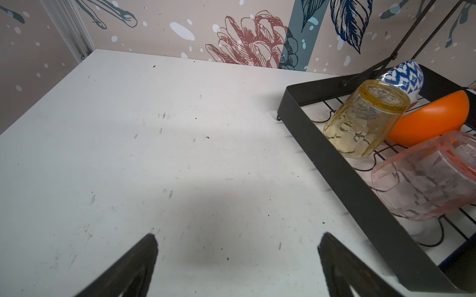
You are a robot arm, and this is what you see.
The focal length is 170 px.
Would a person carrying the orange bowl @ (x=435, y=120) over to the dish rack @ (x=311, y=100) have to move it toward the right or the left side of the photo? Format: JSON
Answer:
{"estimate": "left"}
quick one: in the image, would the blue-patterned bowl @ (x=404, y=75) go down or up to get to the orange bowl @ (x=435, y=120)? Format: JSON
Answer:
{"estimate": "down"}
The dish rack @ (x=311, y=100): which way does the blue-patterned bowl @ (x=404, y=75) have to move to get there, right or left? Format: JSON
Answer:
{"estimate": "left"}
